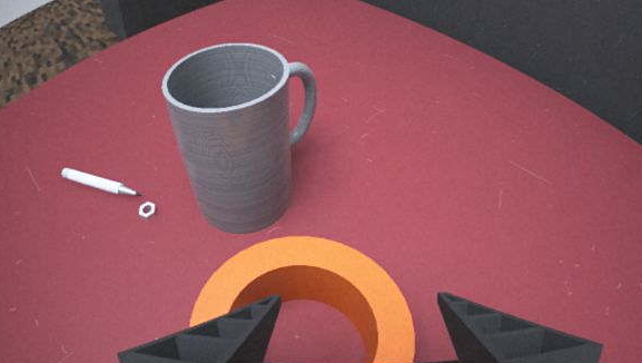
The mug at pixel column 240, row 137 and the nut at pixel column 146, row 209 are 13cm apart.
In this image, the depth of the spot at pixel column 87, row 194 is roughly 28cm.
The range from the camera to the pen at pixel column 98, row 183 is 27cm.
Looking through the camera, the mug at pixel column 240, row 137 is about 19cm away.
Out of the nut at pixel column 146, row 209 and the spot at pixel column 289, row 329, closest to the camera is the spot at pixel column 289, row 329.
